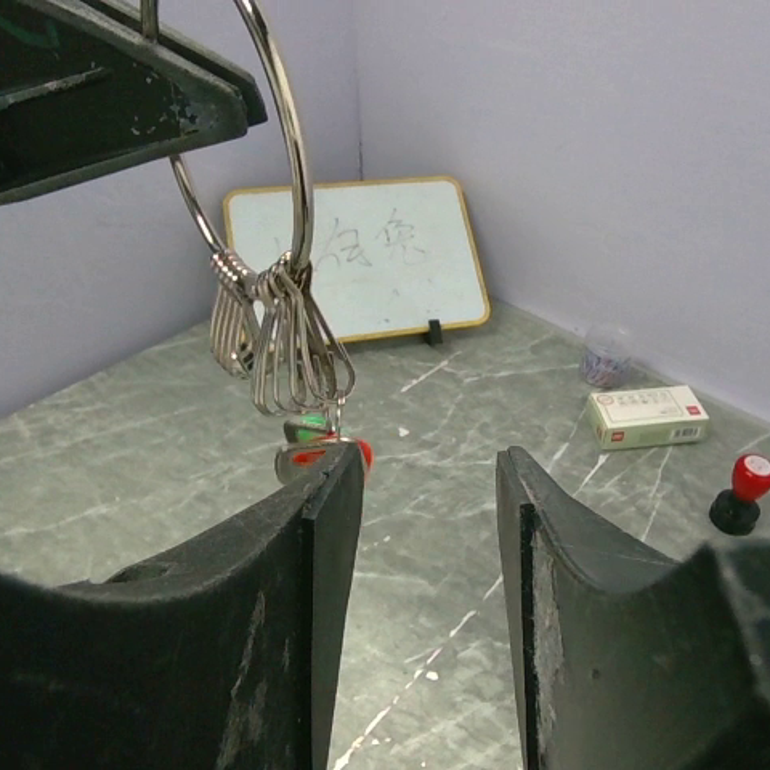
From the viewpoint of someone looking out from the camera, is the red cap at column 756, row 474 on their right or left?
[a] left [b] right
b
From which side should air be blown at the red cap at column 756, row 474 to move it toward the photo's middle, left or right?
[a] left [b] right
b
